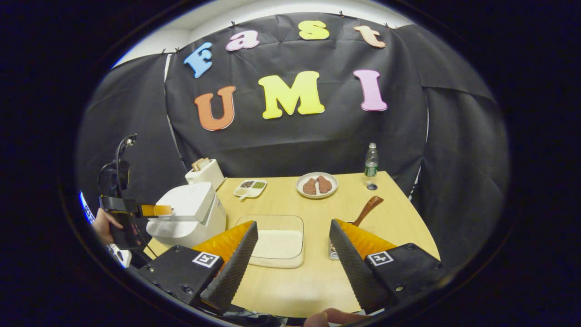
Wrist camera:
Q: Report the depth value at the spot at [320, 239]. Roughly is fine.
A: 0.40 meters
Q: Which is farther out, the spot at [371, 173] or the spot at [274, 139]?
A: the spot at [274, 139]
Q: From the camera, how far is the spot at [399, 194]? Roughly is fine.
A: 0.52 meters
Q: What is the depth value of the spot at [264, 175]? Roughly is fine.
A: 0.94 meters
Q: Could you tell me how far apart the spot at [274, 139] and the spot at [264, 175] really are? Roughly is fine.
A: 0.28 meters
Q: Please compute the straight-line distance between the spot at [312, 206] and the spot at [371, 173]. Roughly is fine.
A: 0.32 meters
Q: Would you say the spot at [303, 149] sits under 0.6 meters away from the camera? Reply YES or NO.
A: NO
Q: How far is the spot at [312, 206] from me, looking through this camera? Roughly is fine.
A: 0.57 meters
